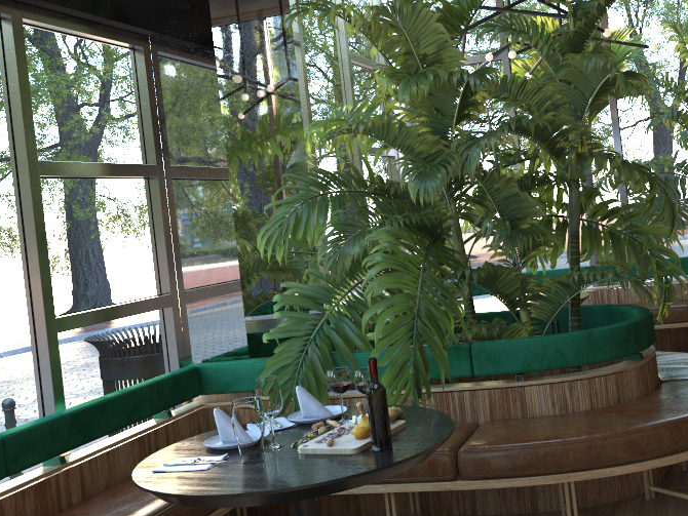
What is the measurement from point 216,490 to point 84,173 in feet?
7.15

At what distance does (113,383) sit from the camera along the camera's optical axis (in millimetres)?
4678

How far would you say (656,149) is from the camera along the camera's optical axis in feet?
26.6

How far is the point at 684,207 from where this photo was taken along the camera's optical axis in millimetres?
8069

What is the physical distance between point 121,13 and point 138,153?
28.9 inches

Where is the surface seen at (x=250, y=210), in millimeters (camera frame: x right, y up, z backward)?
(-513, 264, -5163)

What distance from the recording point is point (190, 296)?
202 inches

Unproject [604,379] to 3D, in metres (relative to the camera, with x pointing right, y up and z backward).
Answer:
(1.26, -0.59, -4.34)

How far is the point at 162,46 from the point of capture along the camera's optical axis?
507cm

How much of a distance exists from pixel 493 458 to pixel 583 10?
2.48 meters

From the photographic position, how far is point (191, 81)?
16.5 ft

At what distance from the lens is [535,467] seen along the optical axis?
3888mm

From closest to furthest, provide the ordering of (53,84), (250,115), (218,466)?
(218,466) → (53,84) → (250,115)

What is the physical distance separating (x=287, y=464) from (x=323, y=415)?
0.62m

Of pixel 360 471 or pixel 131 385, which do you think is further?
pixel 131 385

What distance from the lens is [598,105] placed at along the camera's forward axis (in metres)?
8.29

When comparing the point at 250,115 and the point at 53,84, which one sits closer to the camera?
the point at 53,84

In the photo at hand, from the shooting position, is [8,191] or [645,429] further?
[8,191]

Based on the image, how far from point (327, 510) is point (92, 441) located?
1.19 m

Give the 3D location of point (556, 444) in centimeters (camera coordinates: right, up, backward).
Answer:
(91, -80, -387)

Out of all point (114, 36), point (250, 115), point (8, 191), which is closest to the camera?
point (8, 191)

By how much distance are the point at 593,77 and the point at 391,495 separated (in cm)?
232

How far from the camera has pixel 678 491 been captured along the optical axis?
417cm
